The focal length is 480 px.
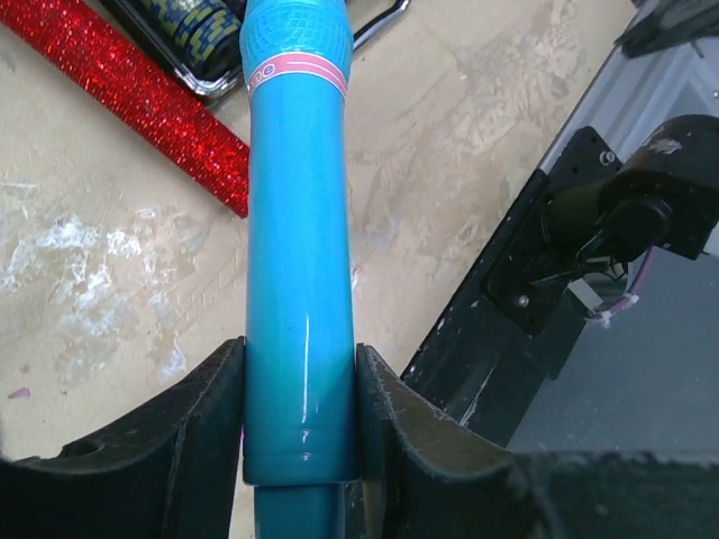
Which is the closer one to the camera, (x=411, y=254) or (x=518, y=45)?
(x=411, y=254)

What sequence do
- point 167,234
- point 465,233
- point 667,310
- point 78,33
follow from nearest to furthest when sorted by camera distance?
1. point 78,33
2. point 167,234
3. point 465,233
4. point 667,310

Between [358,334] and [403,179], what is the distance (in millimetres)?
126

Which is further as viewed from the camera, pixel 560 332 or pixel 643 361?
pixel 643 361

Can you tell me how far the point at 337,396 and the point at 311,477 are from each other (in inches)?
0.82

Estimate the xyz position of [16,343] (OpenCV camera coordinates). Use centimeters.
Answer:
(-19.7, 4.2, 26.1)

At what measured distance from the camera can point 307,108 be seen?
15.9cm

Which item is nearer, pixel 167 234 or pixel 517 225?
pixel 167 234

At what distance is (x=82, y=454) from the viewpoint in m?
0.066

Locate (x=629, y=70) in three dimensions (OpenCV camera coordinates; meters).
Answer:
(0.271, -0.200, 0.502)

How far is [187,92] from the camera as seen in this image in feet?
0.934

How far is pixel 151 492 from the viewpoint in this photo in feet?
0.198

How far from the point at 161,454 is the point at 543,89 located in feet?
1.563

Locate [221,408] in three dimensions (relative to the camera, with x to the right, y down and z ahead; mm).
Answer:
(-30, 30, 103)

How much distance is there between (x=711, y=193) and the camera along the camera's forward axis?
0.300 meters

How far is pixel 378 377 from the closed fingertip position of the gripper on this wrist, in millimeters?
42

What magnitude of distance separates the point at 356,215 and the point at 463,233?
98mm

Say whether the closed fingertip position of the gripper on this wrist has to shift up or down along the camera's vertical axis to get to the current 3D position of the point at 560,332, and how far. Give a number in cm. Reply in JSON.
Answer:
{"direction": "down", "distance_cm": 3.0}

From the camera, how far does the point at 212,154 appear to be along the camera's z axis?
0.930ft

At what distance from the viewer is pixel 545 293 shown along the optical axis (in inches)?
16.74

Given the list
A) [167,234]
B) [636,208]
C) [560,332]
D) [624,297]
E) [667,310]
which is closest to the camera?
[167,234]

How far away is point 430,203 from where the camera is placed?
39.3 cm

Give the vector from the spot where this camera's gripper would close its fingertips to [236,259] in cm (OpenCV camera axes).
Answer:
(-6.5, -3.2, 17.4)

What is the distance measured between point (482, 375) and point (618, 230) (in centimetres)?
14.8

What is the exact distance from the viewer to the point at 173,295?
0.989 feet

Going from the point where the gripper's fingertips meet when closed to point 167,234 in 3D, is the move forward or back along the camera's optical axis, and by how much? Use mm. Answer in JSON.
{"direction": "forward", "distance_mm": 155}

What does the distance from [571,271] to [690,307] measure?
182 mm
